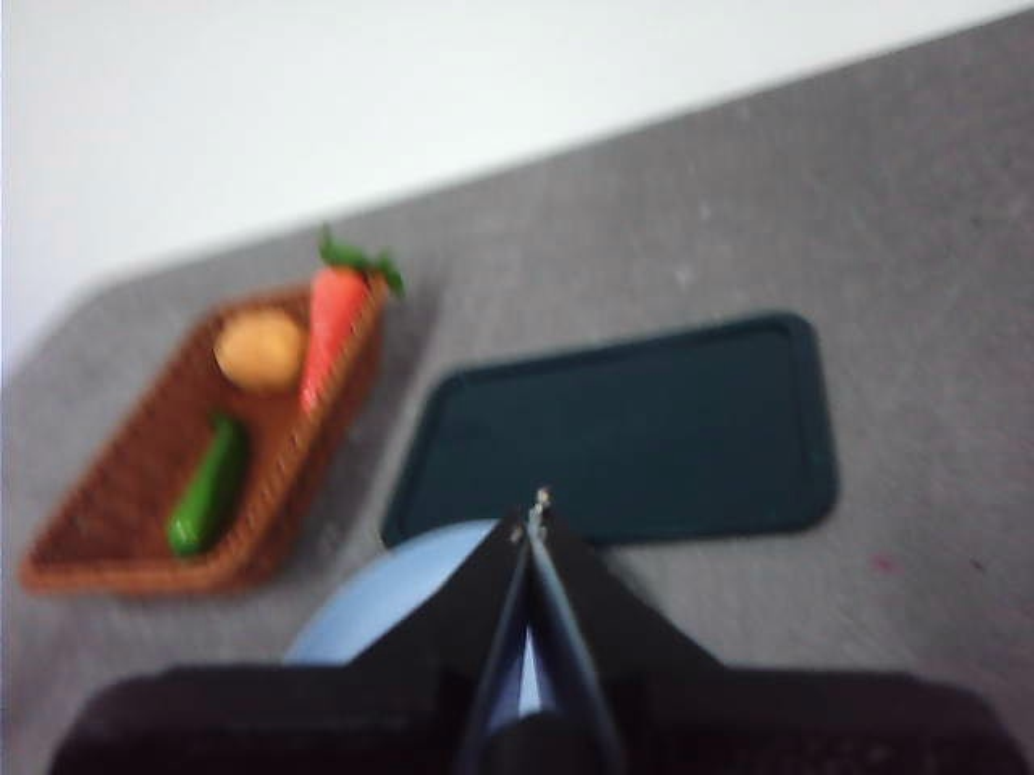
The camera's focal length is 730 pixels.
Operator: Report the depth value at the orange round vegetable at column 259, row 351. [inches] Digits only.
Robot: 22.1
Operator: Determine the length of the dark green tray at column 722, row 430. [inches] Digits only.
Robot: 10.5
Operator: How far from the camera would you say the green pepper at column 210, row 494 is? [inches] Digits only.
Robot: 19.8
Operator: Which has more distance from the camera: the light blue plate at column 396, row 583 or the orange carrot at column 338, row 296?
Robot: orange carrot
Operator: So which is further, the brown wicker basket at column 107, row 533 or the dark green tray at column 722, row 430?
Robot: brown wicker basket
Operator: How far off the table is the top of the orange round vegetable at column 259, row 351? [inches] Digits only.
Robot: 2.8
